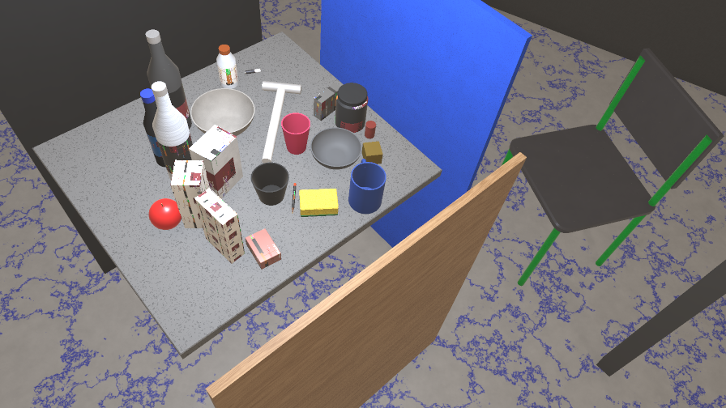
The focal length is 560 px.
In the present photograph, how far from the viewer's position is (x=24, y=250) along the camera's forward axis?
223.5cm

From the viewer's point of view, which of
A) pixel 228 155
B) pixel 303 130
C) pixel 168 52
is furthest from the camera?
pixel 168 52

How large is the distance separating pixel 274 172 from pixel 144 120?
327 mm

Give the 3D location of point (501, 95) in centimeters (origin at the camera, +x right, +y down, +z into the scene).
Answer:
(35.5, -27.8, 143.2)

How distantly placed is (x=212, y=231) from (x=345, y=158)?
427 mm

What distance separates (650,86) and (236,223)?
1549 mm

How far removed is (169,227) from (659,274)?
2.079 m

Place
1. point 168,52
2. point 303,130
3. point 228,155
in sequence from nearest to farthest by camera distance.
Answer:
point 228,155 < point 303,130 < point 168,52

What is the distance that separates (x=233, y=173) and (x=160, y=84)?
289 millimetres

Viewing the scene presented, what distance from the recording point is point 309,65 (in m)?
1.695

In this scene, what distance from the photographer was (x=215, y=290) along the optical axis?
4.102 feet

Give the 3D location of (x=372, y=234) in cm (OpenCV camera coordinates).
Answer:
(4.0, 13.2, 241.3)

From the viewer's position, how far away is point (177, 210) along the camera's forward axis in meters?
1.300

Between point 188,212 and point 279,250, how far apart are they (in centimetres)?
22.6

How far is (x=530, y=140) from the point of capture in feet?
7.142

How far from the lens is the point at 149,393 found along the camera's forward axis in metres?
1.962

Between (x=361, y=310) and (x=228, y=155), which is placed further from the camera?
(x=228, y=155)

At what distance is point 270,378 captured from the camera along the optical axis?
1.038m

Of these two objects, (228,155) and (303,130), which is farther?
(303,130)

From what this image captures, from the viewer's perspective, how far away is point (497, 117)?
58.92 inches

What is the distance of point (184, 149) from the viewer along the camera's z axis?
1.309 m

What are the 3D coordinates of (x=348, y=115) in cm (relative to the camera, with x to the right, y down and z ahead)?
(-3.8, -23.7, 148.8)
